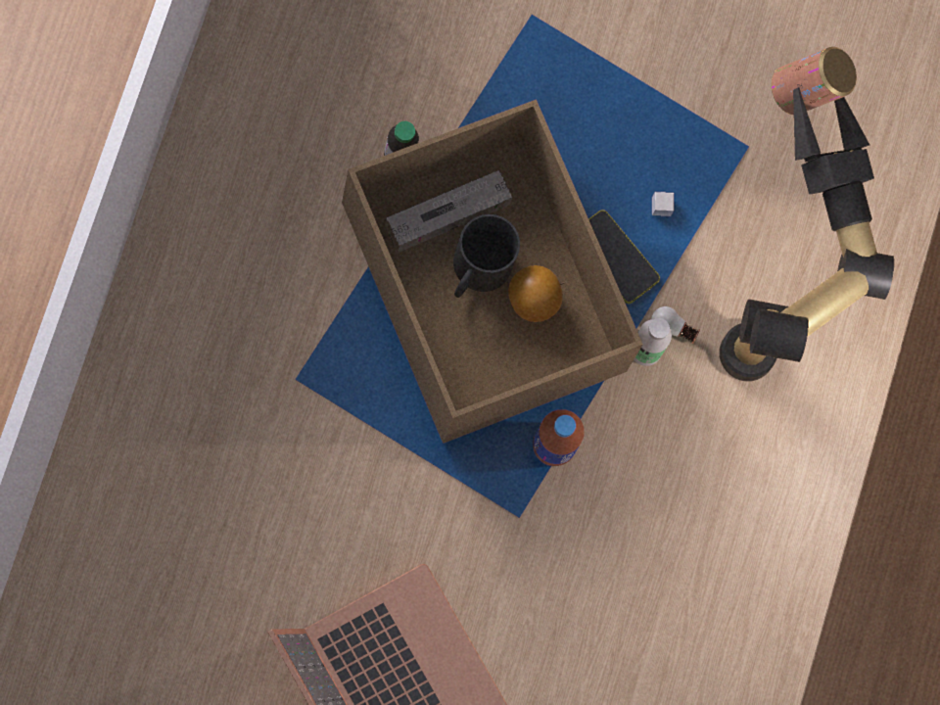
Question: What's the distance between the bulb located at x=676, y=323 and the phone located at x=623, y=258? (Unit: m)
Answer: 0.13

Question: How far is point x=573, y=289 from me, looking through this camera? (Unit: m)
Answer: 4.87

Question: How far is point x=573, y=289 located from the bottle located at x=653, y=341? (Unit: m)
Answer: 0.18

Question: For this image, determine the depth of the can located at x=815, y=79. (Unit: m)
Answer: 4.63

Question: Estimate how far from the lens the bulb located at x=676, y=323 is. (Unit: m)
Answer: 4.84

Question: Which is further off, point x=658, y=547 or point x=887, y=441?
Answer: point x=887, y=441

